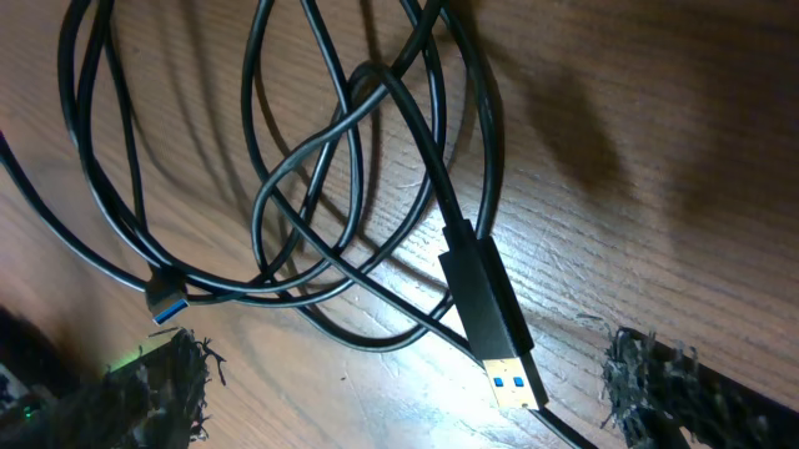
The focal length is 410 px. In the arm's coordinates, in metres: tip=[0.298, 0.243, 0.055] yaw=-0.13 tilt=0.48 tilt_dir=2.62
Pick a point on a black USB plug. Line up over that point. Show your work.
Black USB plug: pixel (491, 316)
Spot straight below the gripper: (471, 278)
Offset right in the image: about 0.017 m
Offset up in the image: about 0.008 m, ignoring height (the point only appears below the landing spot because of the viewpoint)
Image right, in the arm's axes = (cos(yaw), sin(yaw)) = (cos(-0.13), sin(-0.13)) = (0.992, -0.130)
Image up, in the arm's axes = (-sin(yaw), cos(yaw)) = (0.130, 0.992)
Move = offset right * image right + offset up * image up = 0.017 * (0.992, -0.130) + 0.008 * (0.130, 0.992) = (0.018, 0.006) m
Target = tip + move = (0.298, 0.243) + (0.018, 0.006) = (0.316, 0.249) m
Length of the move = sqrt(0.018^2 + 0.006^2) = 0.019 m
Lined up to begin with (within 0.02 m)? 0.019 < 0.02, so yes
